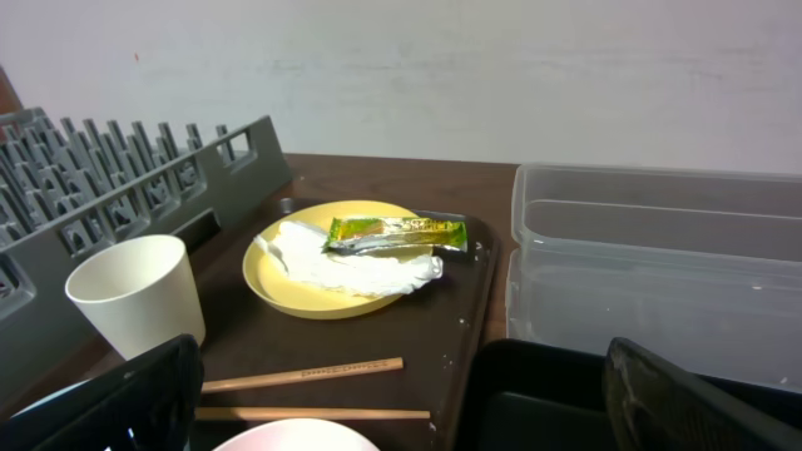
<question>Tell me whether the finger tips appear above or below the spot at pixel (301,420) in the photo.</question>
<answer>The finger tips appear above the spot at pixel (301,420) in the photo.</answer>
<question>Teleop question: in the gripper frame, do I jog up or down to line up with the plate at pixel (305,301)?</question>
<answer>For pointing at the plate at pixel (305,301), the required vertical shift in the end effector's frame is down.</answer>
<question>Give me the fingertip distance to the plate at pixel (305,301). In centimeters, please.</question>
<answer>Roughly 28.1cm.</answer>
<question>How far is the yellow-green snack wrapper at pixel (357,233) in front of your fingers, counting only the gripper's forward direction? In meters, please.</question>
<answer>That'd be 0.277m.</answer>
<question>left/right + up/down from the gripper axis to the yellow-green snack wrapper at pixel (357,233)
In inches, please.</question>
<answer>The gripper should go 1.6in to the left and 3.9in down.</answer>
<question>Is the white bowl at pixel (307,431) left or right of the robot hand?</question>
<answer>Left!</answer>
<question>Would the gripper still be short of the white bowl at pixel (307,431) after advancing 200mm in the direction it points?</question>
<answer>No.</answer>
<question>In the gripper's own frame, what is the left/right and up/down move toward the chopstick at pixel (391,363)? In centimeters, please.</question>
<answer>In the gripper frame, pointing the fingers straight at the chopstick at pixel (391,363) calls for a shift of 0.5cm to the left and 14.4cm down.</answer>
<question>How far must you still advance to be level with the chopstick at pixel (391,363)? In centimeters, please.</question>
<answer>15.5cm.</answer>
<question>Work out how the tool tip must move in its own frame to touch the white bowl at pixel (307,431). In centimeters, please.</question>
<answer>Using the gripper's own axes, the move from the fingertips to the white bowl at pixel (307,431) is 5.2cm to the left, 13.2cm down and 8.8cm forward.</answer>
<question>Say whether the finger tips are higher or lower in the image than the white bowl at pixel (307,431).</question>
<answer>The finger tips are higher in the image.</answer>
